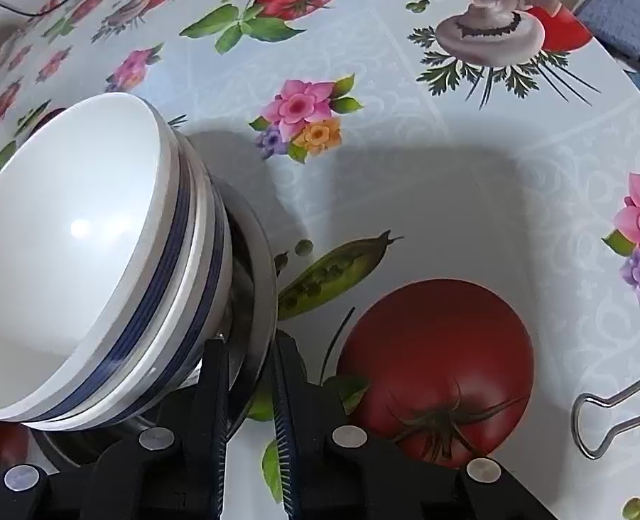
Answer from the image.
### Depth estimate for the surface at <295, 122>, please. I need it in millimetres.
209 mm

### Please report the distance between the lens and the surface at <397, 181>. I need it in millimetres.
176 mm

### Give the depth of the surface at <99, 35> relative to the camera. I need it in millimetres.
361 mm

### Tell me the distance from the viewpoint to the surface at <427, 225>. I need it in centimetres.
16.5 cm

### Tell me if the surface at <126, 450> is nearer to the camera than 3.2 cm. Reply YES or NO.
NO

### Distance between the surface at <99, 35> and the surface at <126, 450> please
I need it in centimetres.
43.5 cm

